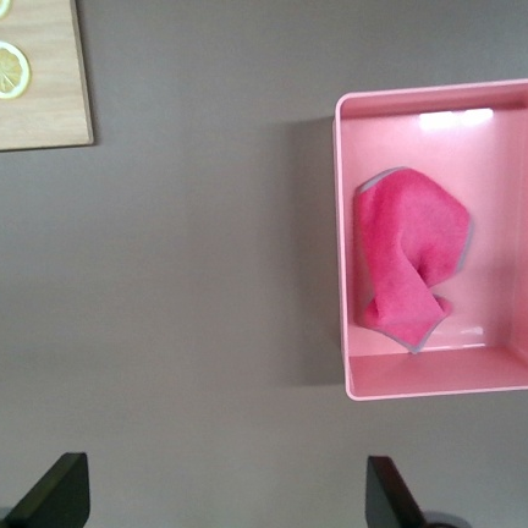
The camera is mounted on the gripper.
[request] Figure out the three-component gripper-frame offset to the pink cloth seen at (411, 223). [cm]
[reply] 18.5 cm to the right / 9.8 cm up / 39.2 cm forward
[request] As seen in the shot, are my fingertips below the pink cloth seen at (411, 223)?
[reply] yes
